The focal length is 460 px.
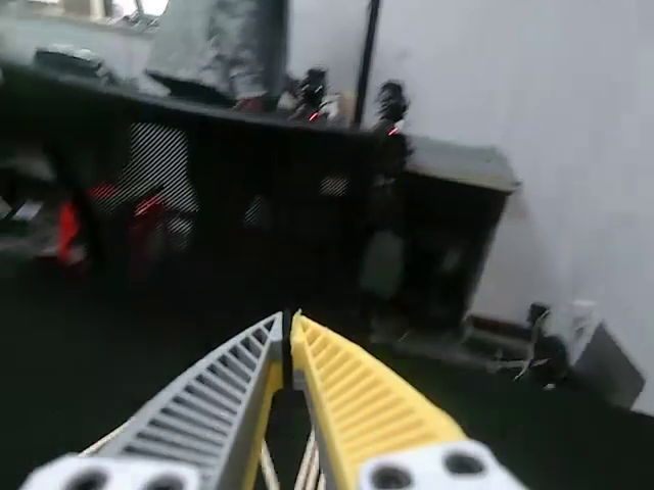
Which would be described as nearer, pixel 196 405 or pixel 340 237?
pixel 196 405

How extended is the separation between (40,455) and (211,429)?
1.134ft

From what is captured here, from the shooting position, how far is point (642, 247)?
1.142 m

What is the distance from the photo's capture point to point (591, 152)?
3.624 ft

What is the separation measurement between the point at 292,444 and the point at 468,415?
0.178 m

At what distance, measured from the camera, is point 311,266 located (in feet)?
2.145

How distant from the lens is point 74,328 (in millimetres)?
476

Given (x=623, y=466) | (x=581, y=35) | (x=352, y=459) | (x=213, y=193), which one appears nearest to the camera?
(x=352, y=459)

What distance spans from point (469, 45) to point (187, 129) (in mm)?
763

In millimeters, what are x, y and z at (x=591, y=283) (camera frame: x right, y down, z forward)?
(711, 115, 1206)

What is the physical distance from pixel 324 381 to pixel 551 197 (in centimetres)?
121.0

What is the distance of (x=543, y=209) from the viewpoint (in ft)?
3.838

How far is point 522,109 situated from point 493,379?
2.630ft

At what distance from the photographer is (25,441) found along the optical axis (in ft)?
1.165

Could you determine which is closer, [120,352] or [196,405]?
[196,405]

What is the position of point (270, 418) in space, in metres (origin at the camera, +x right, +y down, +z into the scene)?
(-0.041, 0.159, 0.414)

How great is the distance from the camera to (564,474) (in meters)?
0.409

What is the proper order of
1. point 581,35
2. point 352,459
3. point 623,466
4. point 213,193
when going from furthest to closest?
point 581,35 > point 213,193 > point 623,466 > point 352,459

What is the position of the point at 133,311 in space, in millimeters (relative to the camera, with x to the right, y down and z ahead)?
(-201, 80, 514)

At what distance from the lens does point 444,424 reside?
8.5 centimetres

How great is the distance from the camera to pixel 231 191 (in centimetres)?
60.9

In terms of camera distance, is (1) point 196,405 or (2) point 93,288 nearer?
(1) point 196,405

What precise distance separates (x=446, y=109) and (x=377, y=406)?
3.677 ft
